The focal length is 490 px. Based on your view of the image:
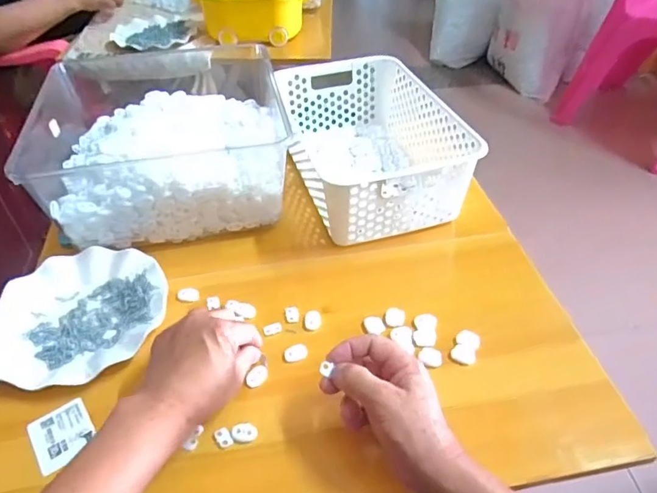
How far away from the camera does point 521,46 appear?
1.889 m

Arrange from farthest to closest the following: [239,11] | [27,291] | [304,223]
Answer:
[239,11]
[304,223]
[27,291]

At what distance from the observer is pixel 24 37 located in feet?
3.654

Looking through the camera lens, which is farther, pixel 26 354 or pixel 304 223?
pixel 304 223

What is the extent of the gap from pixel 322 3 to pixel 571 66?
1112 millimetres

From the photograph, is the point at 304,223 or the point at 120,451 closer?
the point at 120,451

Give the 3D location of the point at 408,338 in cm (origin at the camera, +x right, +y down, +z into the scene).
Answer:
(8.4, 9.6, 50.8)

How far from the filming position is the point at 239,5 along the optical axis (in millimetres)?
1037

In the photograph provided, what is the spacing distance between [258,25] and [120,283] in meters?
0.726

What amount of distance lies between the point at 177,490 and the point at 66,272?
30.2 centimetres

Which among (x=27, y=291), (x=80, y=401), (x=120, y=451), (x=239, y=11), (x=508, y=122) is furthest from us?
(x=508, y=122)

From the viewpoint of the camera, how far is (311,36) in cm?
130.7

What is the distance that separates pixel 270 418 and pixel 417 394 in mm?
152

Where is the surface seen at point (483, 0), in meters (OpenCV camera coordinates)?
(0.613, -0.973, 1.945)

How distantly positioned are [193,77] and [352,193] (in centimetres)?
74.8

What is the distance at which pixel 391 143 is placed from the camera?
0.777 metres

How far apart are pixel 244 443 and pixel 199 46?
2.990 ft

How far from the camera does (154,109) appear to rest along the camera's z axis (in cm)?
65.0

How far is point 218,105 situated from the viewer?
0.694m

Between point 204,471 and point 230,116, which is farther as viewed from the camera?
point 230,116

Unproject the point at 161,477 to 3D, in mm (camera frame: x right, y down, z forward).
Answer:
(-142, 196, 414)

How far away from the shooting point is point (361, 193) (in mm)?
553

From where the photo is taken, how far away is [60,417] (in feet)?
1.507
